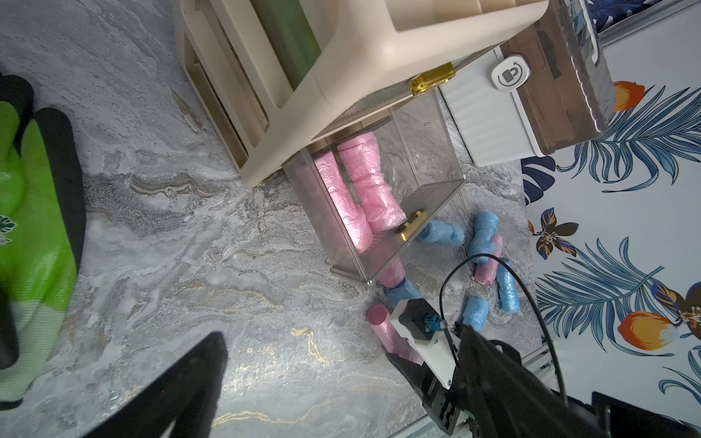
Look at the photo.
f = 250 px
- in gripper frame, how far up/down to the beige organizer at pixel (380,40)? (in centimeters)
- You'd move 9.9 centimeters up.
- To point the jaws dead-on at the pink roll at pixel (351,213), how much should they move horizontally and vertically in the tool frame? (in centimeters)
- You'd move 0.7 centimeters right and 3.4 centimeters down.
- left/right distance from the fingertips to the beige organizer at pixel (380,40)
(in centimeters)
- Probably 1.3 centimeters right.
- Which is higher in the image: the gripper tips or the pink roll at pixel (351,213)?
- The pink roll at pixel (351,213) is higher in the image.
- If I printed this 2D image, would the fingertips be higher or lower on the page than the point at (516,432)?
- The fingertips are higher in the 2D image.
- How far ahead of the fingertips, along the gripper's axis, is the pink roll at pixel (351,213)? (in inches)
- Roughly 6.5 inches.
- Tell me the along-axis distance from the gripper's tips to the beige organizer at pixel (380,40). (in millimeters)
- 43 millimeters along the approach axis.
